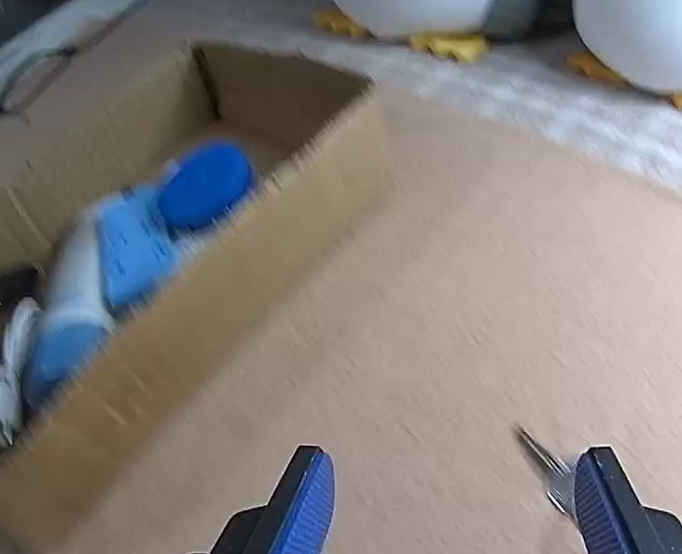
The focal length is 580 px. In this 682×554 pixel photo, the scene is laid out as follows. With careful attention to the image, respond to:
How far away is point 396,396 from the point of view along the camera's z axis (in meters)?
0.230

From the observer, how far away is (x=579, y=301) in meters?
0.238

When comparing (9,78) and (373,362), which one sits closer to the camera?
(373,362)

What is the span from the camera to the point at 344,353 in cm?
24.9

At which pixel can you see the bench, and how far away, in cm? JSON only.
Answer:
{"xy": [637, 317], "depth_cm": 22.7}

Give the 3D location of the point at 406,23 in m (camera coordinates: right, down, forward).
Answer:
(0.041, -0.184, 0.388)

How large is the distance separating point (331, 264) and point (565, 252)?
0.113 m

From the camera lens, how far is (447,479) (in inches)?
8.01

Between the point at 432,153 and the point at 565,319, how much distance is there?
0.131 m

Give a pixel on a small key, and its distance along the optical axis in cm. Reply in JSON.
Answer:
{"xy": [544, 463], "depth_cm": 19.7}

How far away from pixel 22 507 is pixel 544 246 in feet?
0.838

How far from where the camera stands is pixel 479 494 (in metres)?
0.197

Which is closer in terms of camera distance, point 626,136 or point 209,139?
point 626,136

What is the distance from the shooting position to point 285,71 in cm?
30.4

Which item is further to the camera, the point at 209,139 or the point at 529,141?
the point at 209,139

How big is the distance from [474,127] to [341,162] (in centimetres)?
11.6

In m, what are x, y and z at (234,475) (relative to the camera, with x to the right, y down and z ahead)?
(-0.046, 0.079, 0.224)

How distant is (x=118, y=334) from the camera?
0.634ft

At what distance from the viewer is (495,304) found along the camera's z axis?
9.74 inches
